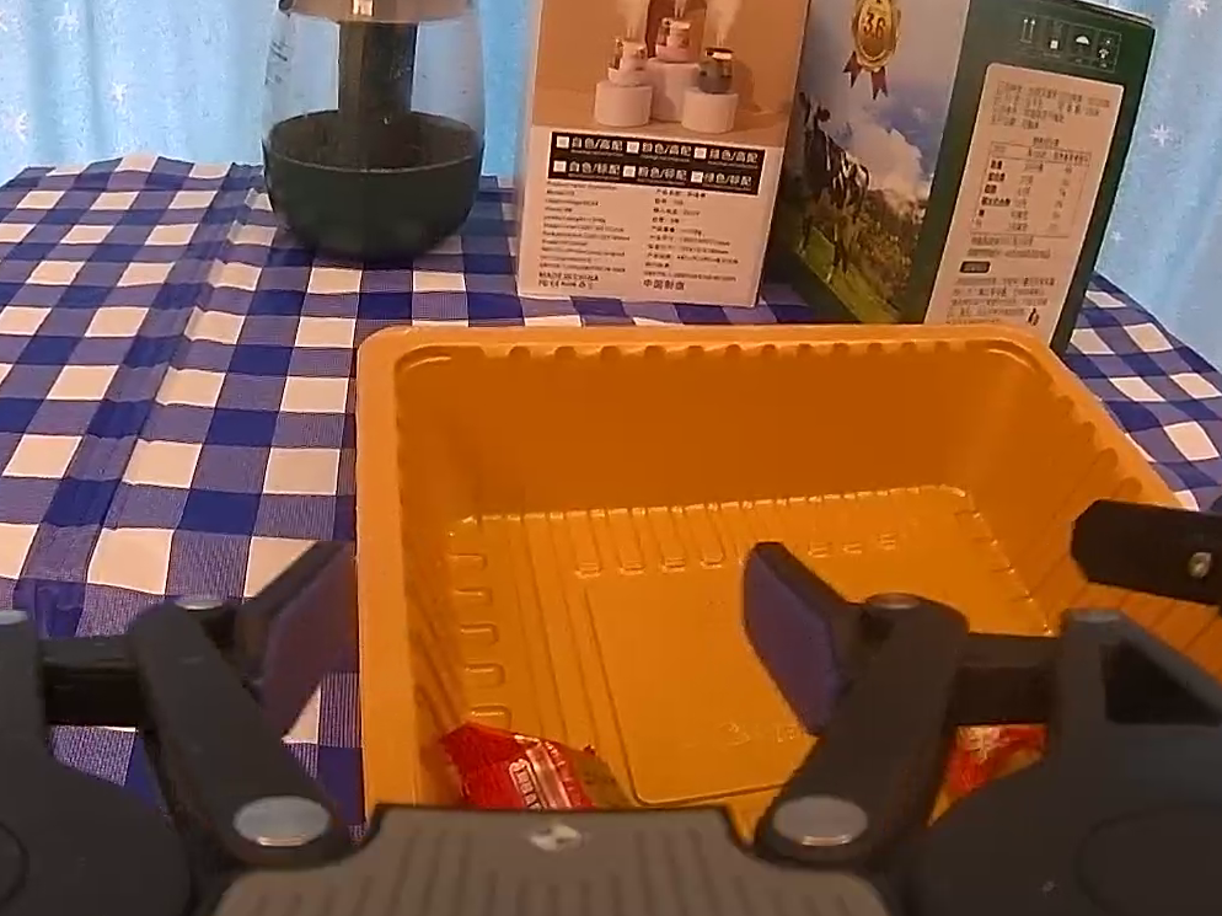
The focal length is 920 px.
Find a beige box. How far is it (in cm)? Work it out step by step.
Pixel: (669, 42)
Edge pixels: (525, 107), (786, 131)
Size in the image = √((786 - 525)² + (131 - 107)²) = 262 px
True size ≈ 13.4 cm
Depth = focal length × true size / size in the image = 920 × 13.4 / 262 = 47.1 cm
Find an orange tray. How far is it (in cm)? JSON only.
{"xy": [566, 498], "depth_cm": 33.2}
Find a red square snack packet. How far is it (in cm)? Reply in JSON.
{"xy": [504, 770], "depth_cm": 19.4}
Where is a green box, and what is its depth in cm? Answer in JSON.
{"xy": [961, 121], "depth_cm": 37.5}
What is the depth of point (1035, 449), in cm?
32.7
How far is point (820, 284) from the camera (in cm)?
49.9
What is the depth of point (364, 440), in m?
0.262
